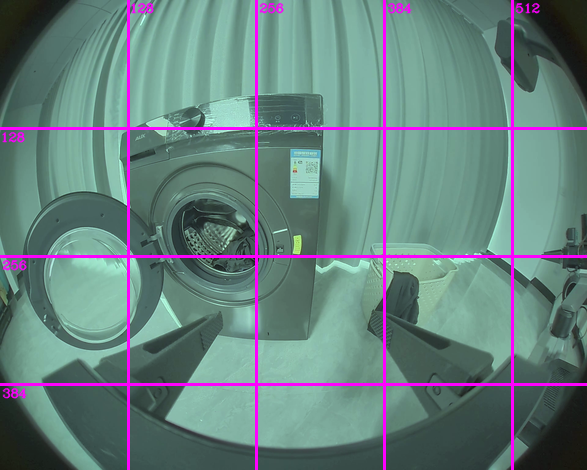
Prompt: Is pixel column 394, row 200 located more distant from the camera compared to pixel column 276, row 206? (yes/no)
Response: yes

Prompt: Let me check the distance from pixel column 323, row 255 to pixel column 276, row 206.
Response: 74.5cm

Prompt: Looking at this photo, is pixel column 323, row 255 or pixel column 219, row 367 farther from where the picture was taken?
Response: Farther: pixel column 323, row 255

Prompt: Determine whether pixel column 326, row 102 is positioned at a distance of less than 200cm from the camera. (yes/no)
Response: yes

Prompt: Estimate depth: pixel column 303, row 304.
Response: Close to 49.9cm.

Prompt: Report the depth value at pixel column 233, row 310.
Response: Close to 51.5cm.

